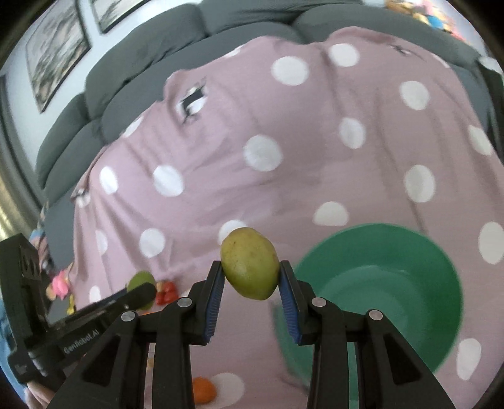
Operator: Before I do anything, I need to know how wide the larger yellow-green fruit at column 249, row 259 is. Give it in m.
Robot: 0.041 m
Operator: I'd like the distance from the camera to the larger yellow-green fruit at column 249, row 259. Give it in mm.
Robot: 103 mm
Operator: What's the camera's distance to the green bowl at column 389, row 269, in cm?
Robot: 21.7 cm
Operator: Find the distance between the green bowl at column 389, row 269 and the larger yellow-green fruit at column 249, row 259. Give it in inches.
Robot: 9.2 in
